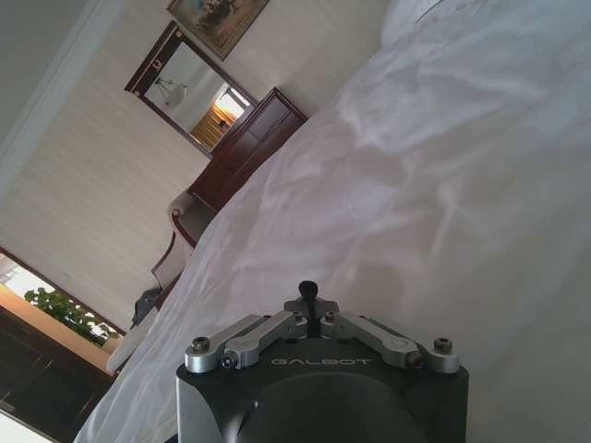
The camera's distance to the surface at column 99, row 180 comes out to 3.61 m.
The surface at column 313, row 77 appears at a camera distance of 3.21 m.
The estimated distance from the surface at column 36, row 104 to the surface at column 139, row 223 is 1.41 m.
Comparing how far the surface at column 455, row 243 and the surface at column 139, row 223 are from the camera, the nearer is the surface at column 455, row 243.
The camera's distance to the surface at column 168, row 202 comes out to 3.67 m.
